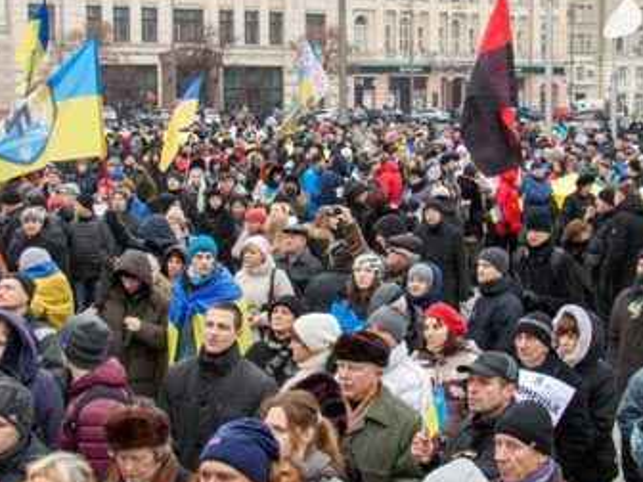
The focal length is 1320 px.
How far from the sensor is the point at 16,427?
14.6 feet

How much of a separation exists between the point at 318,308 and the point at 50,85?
11.3ft

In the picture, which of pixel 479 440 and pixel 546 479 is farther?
pixel 479 440

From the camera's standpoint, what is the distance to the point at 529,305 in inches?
361

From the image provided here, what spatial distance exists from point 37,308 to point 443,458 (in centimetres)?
342

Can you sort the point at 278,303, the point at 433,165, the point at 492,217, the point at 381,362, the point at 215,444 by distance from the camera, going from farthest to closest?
1. the point at 433,165
2. the point at 492,217
3. the point at 278,303
4. the point at 381,362
5. the point at 215,444

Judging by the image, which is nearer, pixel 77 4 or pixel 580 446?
pixel 580 446

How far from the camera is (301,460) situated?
4133mm

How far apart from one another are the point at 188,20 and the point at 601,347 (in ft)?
215

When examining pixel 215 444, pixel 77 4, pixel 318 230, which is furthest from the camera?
pixel 77 4

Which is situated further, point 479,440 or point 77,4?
point 77,4

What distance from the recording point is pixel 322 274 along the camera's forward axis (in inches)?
343

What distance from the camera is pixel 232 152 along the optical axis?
20.2 metres

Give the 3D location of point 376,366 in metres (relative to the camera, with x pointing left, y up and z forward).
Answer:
(-0.21, -0.47, 5.01)

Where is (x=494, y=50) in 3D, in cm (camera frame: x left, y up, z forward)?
(-131, 144, 1005)

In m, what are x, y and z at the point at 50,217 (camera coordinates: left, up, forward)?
(2.25, 0.20, 10.87)

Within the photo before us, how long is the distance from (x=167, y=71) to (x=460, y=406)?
2526 inches

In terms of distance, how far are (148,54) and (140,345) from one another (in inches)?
2466

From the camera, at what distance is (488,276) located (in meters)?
7.74

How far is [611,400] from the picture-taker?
608 cm

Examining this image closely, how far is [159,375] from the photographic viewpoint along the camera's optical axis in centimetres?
748

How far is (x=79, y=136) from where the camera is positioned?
10.6 m

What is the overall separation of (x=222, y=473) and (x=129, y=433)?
0.70 meters
